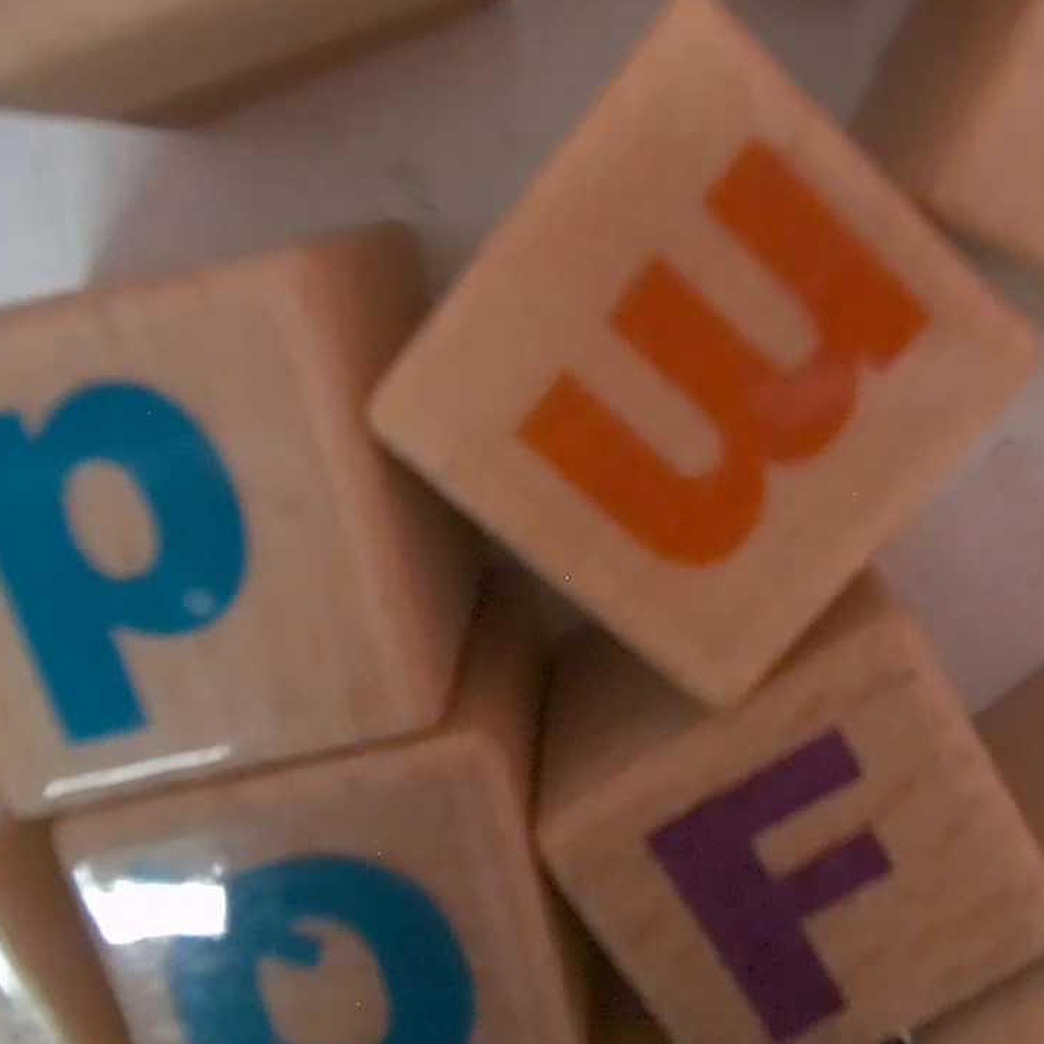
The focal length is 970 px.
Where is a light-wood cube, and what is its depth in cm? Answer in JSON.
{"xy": [697, 385], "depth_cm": 5.7}
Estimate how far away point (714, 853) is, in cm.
6.6
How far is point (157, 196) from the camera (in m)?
0.081
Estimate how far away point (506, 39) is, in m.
0.078
